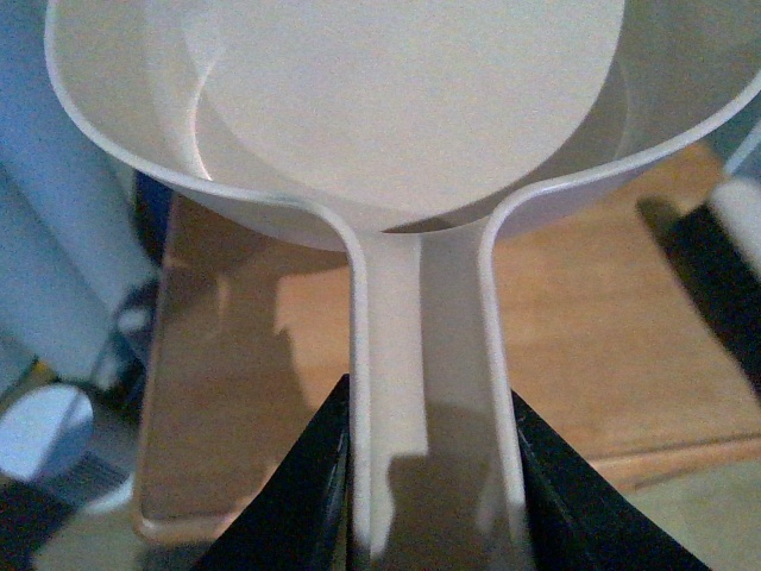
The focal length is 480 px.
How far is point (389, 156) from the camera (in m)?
0.173
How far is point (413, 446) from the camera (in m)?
0.090
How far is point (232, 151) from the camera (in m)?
0.178
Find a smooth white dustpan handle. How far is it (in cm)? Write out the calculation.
Position in the image: (440, 504)
Endpoints: (351, 399), (510, 395)
Apparent size = √((510 − 351)² + (399 − 395)²) = 159 px
Real size ≈ 2.7 cm
Distance from the camera = focal length × real size ÷ apparent size = 480 × 2.7 ÷ 159 = 8.2 cm
